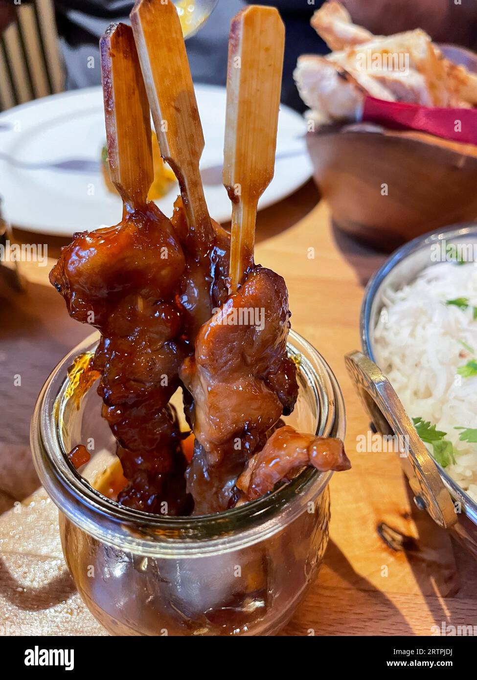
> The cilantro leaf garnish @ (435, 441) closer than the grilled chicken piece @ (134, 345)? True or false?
false
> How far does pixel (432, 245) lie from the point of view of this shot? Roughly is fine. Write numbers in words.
thirty-six centimetres
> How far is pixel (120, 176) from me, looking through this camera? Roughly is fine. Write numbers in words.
nineteen centimetres
